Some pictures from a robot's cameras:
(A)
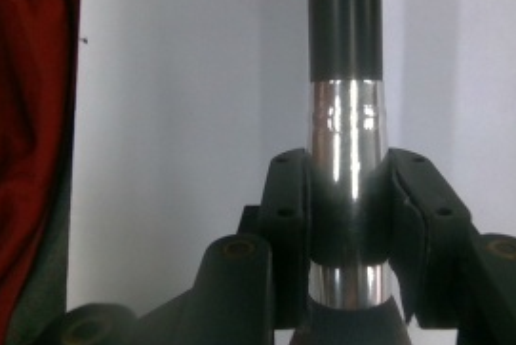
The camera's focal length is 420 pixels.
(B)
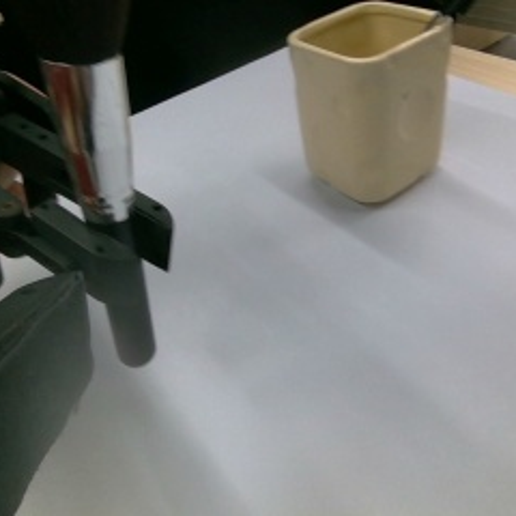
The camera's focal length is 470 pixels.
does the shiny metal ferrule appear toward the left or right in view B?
Left.
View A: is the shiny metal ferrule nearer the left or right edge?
Right.
